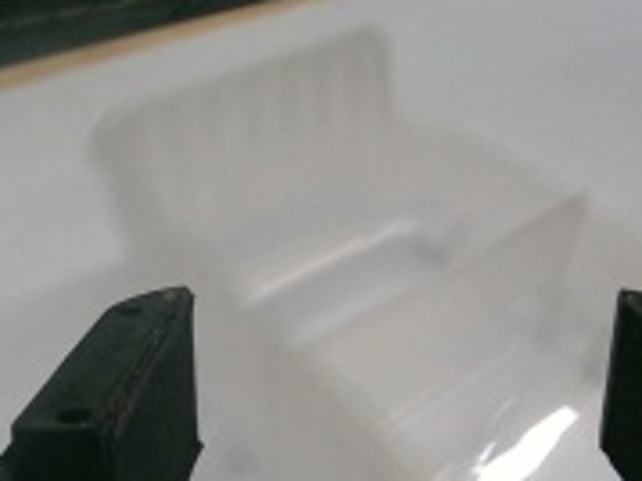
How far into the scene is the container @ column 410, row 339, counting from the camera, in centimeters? 25.0 centimeters
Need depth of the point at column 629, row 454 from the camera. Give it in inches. 3.7 inches
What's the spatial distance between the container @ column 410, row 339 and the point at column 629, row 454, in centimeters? 15.7 centimeters
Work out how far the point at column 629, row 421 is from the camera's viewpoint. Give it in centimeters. 9.4 centimeters
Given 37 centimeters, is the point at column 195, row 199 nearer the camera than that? yes
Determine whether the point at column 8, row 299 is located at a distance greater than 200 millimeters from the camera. yes
